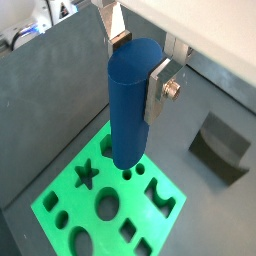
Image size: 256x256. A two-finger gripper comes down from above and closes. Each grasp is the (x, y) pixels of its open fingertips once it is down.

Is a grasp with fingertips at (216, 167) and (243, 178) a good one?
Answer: No

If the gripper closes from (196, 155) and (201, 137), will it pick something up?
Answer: No

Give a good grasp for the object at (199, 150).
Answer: [[227, 157], [232, 189]]

